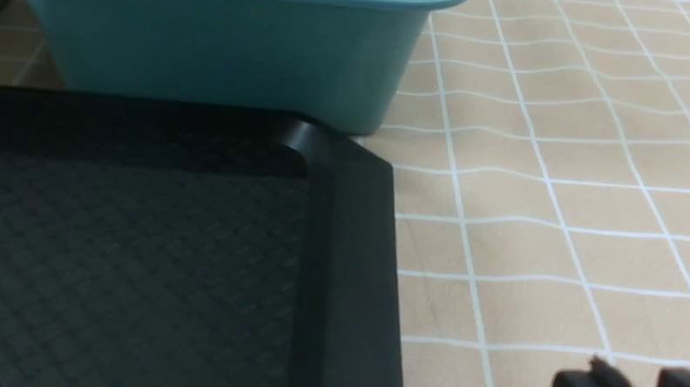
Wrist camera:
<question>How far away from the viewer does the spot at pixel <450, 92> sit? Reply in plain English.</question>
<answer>It's 0.476 m away.</answer>
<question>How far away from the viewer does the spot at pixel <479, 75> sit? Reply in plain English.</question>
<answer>It's 0.499 m away.</answer>
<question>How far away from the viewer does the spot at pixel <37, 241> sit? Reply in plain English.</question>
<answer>It's 0.332 m away.</answer>
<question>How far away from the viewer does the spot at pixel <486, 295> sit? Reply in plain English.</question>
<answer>It's 0.330 m away.</answer>
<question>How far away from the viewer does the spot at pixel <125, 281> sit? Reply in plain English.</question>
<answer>It's 0.317 m away.</answer>
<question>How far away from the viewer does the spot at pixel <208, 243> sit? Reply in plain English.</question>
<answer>It's 0.340 m away.</answer>
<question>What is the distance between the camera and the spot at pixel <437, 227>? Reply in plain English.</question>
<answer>0.366 m, roughly.</answer>
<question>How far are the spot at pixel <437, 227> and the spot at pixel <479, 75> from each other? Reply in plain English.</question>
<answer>They're about 0.167 m apart.</answer>
